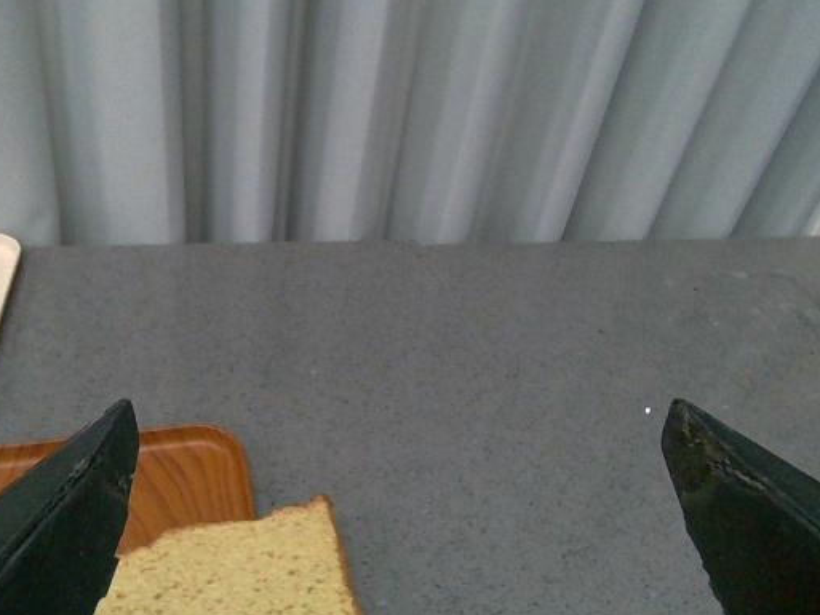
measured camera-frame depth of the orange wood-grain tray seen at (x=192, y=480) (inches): 16.0
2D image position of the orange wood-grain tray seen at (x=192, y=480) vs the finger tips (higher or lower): lower
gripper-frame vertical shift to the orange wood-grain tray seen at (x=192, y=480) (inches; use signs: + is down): 9.8
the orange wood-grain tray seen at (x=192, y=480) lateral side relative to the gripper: left
